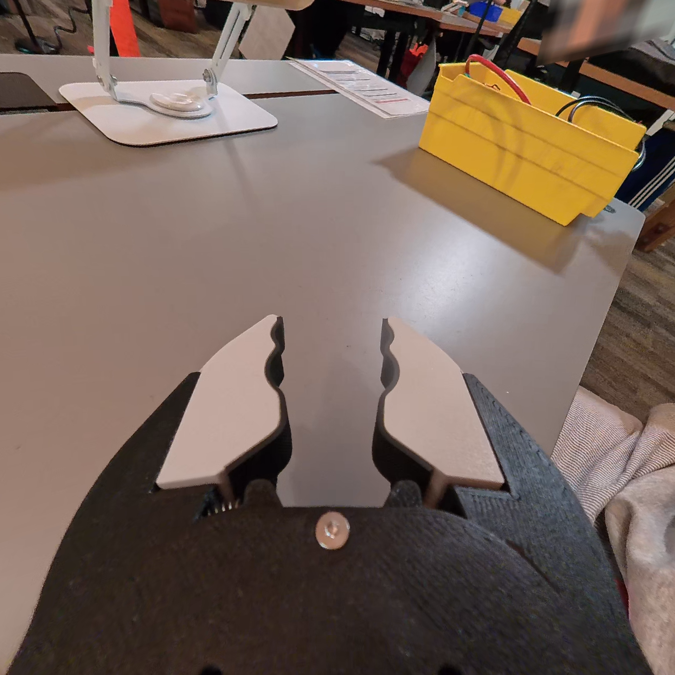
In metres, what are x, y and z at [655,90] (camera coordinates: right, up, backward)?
(1.205, 0.934, -1.072)

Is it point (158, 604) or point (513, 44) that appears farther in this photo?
point (513, 44)

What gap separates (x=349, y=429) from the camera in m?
0.179

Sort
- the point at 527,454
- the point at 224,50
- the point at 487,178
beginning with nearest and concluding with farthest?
the point at 527,454, the point at 224,50, the point at 487,178

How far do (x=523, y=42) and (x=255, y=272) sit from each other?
1.781 metres

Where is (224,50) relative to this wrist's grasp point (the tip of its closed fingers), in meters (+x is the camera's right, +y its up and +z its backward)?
(-0.147, 0.366, -0.226)

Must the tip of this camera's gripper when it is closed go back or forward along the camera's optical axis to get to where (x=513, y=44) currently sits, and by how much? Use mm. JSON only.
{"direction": "forward", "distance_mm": 1552}

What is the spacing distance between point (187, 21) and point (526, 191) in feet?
14.393

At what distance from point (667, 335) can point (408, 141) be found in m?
2.101

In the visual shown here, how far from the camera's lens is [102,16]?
0.264m

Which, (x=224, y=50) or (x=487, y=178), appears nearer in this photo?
(x=224, y=50)

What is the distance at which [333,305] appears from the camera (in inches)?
9.33

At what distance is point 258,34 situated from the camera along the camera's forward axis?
6.732 feet

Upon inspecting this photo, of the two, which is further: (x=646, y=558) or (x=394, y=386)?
(x=646, y=558)

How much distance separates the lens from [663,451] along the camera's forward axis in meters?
0.263

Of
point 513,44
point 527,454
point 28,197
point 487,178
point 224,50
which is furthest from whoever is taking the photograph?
point 513,44

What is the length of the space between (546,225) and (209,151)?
0.464 metres

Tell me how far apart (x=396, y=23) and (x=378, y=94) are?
231.0cm

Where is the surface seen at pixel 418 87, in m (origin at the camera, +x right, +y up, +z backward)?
(0.774, 2.377, -2.694)

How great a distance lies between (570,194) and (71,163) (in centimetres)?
59.0

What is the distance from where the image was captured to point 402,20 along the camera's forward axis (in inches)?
82.18

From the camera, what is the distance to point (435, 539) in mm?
49

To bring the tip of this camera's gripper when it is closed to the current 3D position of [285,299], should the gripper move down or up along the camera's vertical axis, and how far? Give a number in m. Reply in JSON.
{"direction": "up", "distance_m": 0.021}

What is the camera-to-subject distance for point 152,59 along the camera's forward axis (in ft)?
1.520

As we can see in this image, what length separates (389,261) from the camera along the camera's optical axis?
0.941 feet

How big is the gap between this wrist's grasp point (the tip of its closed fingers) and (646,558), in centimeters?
26.7

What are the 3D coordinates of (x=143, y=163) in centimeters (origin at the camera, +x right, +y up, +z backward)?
(-20.4, 18.3, -29.7)
